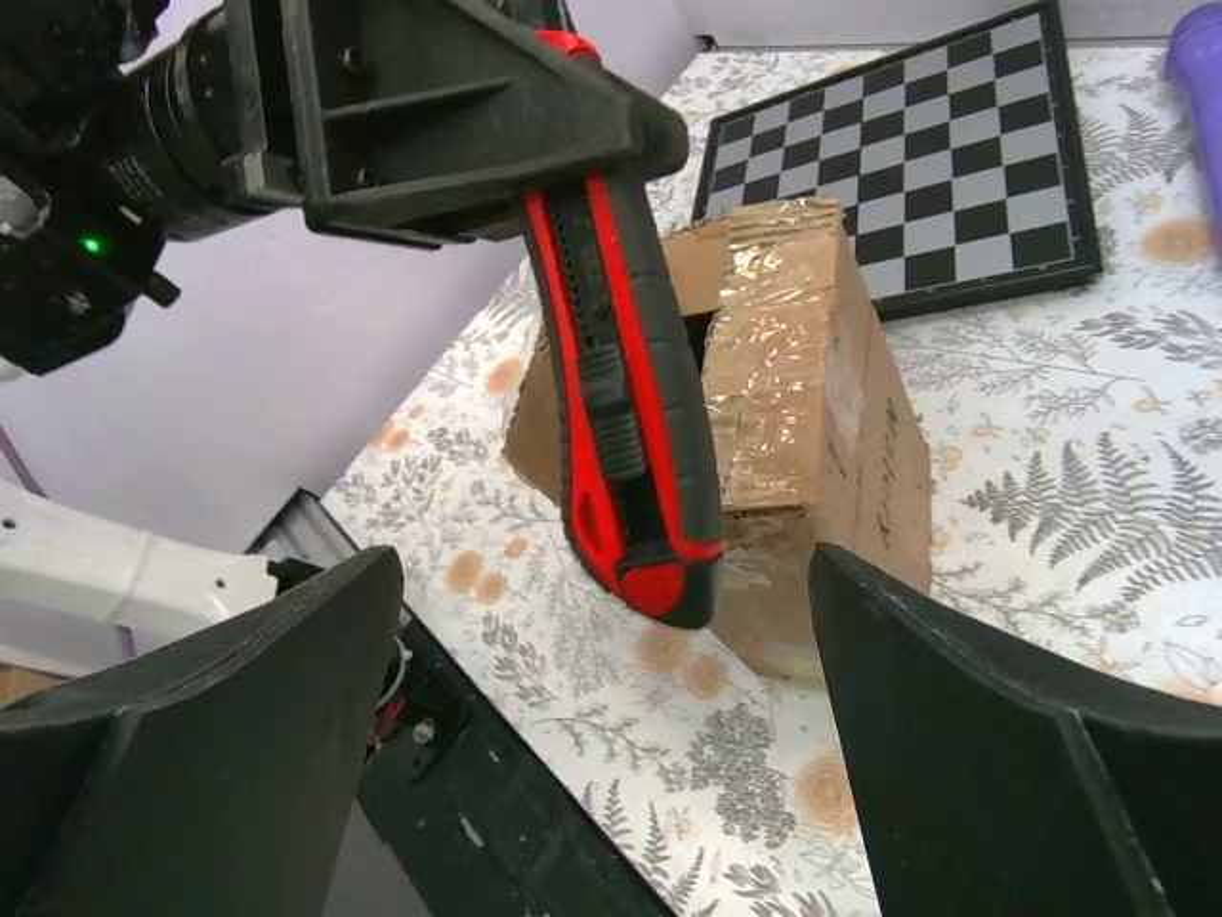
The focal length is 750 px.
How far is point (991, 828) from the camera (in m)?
0.079
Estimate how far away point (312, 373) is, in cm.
80.6
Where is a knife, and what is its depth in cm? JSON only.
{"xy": [631, 383], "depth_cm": 17.4}
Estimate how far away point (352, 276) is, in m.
0.796
